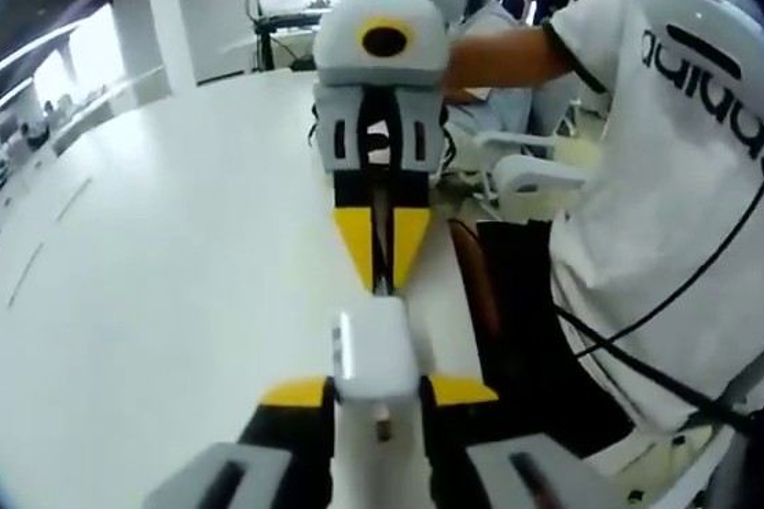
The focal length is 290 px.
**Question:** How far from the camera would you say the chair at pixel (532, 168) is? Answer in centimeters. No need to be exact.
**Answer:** Approximately 42 centimeters.

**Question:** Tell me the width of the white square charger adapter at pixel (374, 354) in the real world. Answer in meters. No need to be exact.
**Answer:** Best guess: 0.03 meters.

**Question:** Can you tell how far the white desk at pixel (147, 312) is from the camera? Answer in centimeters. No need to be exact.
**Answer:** Looks like 16 centimeters.

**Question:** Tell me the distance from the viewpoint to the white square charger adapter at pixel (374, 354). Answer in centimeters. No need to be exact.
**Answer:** The white square charger adapter at pixel (374, 354) sits about 11 centimeters away.

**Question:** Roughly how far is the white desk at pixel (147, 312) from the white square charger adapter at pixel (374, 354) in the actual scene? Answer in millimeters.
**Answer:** The distance is about 176 millimeters.

